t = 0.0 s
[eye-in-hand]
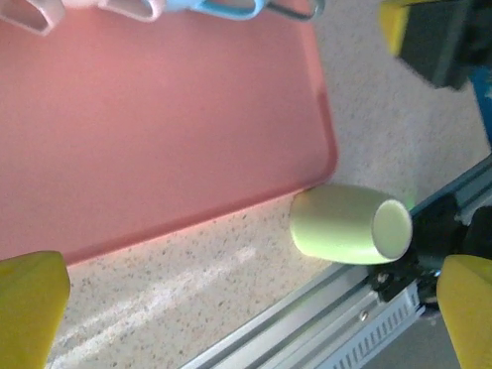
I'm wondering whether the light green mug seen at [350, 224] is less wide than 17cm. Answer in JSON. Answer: {"estimate": true}
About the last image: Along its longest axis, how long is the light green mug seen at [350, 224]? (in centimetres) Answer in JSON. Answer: {"estimate_cm": 12.3}
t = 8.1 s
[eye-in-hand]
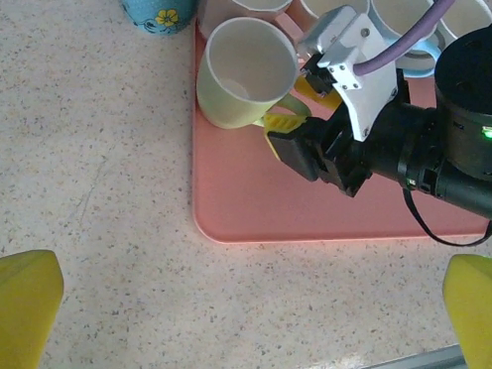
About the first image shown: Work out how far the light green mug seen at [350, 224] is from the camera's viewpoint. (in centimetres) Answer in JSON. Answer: {"estimate_cm": 35.6}
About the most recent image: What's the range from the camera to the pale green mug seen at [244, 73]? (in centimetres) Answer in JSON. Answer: {"estimate_cm": 35.7}
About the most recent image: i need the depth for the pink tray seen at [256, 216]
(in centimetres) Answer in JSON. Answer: {"estimate_cm": 39.4}
